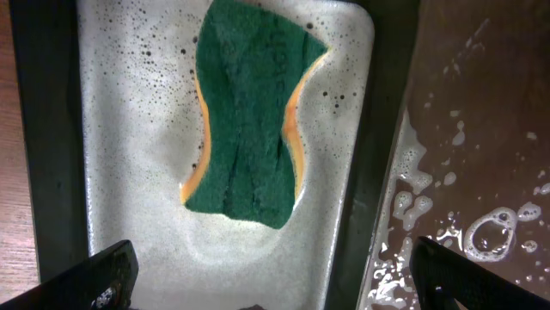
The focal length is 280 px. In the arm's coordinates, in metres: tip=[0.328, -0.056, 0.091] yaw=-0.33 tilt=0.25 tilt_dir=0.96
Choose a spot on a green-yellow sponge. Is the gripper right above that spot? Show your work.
Green-yellow sponge: at (249, 112)
Going straight down, the gripper lands at: (266, 186)
Error right in the image ≈ -0.009 m
Error up in the image ≈ 0.044 m
Image right, in the arm's axes = (cos(yaw), sin(yaw)) = (cos(-0.33), sin(-0.33)) = (0.946, -0.324)
Image up, in the arm's axes = (-sin(yaw), cos(yaw)) = (0.324, 0.946)
Move = error right × image right + error up × image up = -0.009 × (0.946, -0.324) + 0.044 × (0.324, 0.946) = (0.006, 0.045) m
New position = tip + move = (0.328, -0.056) + (0.006, 0.045) = (0.334, -0.011) m
Length of the move = √(0.006² + 0.045²) = 0.045 m
Lined up (within 0.02 m)? 0.045 ≥ 0.02, so no
